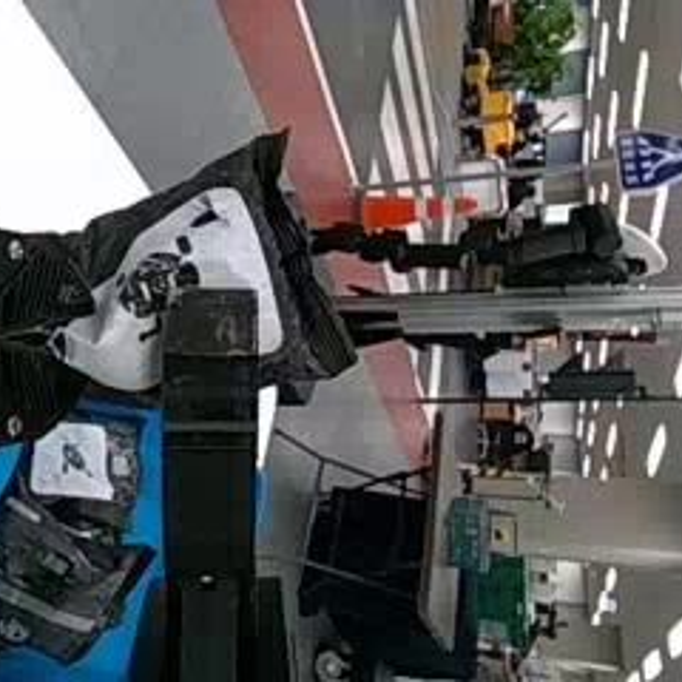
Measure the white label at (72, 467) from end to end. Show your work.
Physical span ≈ 4.9 cm
Endpoints: (72, 424), (72, 495)
Span in the image = 495 - 424 = 71 px
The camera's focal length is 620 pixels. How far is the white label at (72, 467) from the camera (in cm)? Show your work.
Depth = focal length * physical span / span in the image = 620 * 4.9 / 71 = 42.8 cm
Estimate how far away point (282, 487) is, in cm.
281.1
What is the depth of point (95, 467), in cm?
43.2
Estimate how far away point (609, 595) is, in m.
7.606
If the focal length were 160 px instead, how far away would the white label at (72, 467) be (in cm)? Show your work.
Depth = focal length * physical span / span in the image = 160 * 4.9 / 71 = 11.0 cm
